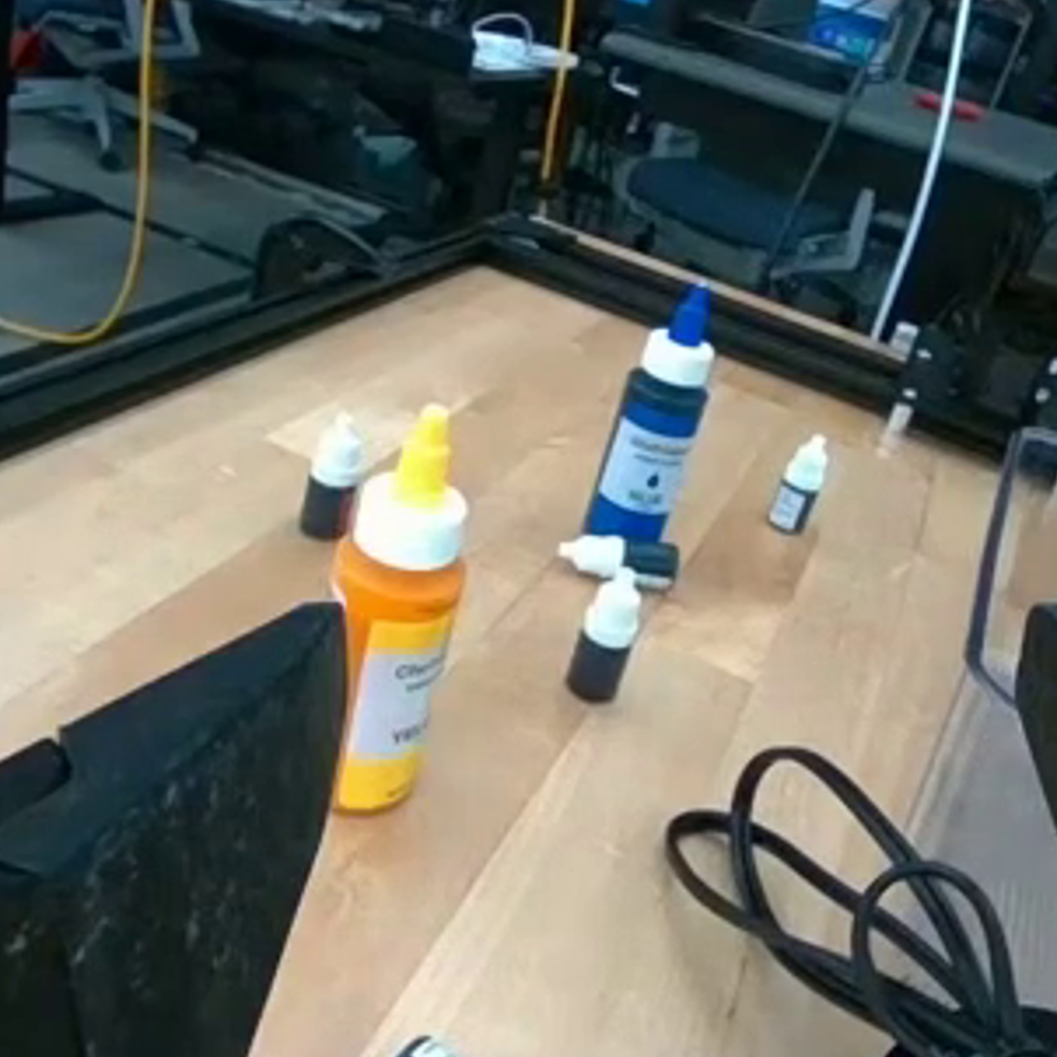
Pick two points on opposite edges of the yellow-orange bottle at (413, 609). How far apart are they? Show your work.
Physical size ≈ 2.9 cm
Opposite edges: (346, 606), (454, 612)
Size in pixels = √((454 − 346)² + (612 − 606)²) = 108 px
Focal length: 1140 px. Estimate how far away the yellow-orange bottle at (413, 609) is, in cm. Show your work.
Depth = focal length × physical size / size in pixels = 1140 × 2.9 / 108 = 30.6 cm
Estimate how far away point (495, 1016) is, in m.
0.278
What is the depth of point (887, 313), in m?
1.020
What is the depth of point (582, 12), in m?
2.609
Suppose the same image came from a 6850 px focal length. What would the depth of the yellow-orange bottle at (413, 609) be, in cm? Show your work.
Depth = focal length × physical size / size in pixels = 6850 × 2.9 / 108 = 183.9 cm
